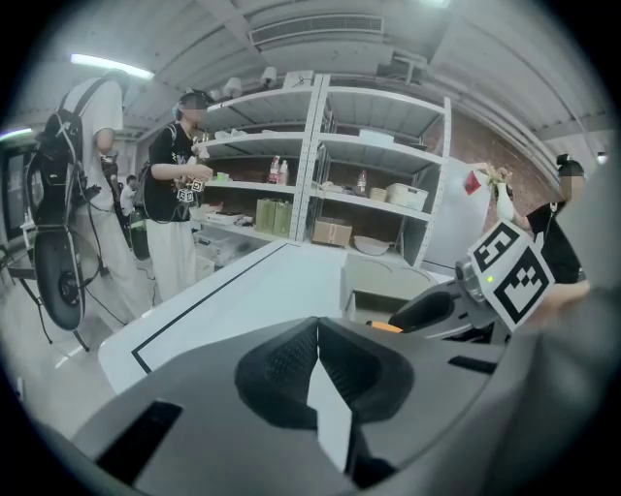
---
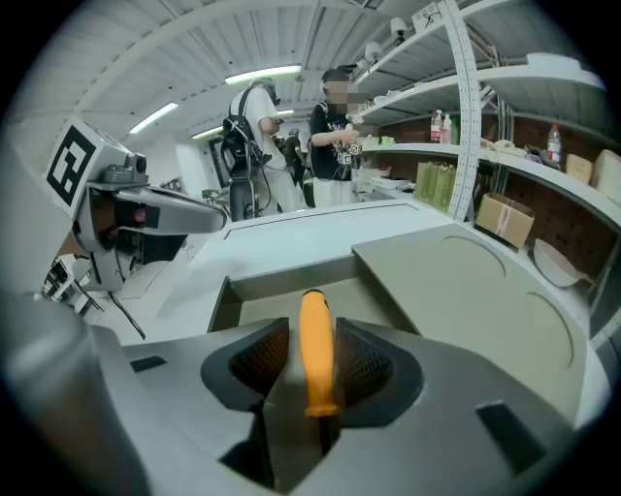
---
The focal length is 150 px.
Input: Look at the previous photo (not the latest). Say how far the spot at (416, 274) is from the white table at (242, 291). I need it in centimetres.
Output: 41.1 cm
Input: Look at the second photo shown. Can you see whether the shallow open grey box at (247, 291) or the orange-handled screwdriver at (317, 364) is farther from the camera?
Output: the shallow open grey box
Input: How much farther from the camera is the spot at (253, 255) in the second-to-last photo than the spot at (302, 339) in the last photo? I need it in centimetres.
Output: 29.0 cm
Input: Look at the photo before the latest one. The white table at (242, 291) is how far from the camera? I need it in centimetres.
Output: 25.1 cm
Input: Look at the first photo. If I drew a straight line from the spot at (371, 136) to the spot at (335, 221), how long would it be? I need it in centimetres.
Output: 75.9 cm
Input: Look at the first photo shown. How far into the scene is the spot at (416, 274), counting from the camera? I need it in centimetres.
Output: 33.5 cm
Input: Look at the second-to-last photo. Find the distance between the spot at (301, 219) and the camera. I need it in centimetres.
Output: 113.5 cm
